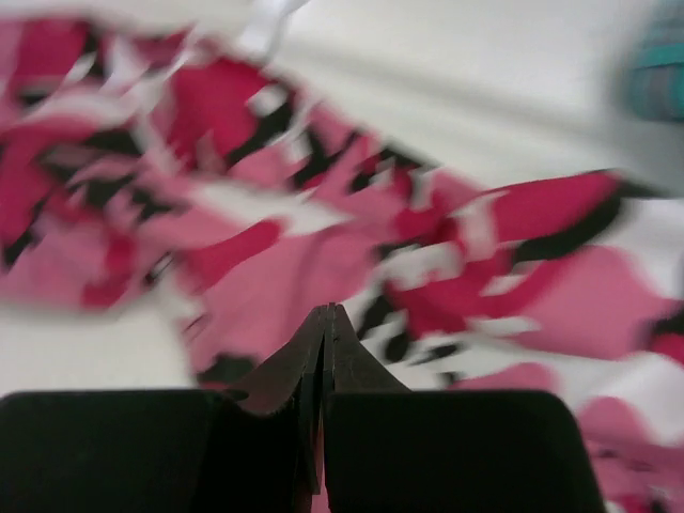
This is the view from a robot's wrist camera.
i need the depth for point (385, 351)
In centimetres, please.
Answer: About 26.6 centimetres
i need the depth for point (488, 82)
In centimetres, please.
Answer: About 35.8 centimetres
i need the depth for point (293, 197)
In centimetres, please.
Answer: About 31.5 centimetres
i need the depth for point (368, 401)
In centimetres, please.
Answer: About 3.3 centimetres
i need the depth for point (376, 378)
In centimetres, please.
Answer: About 8.4 centimetres
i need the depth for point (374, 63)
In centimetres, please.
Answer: About 37.3 centimetres
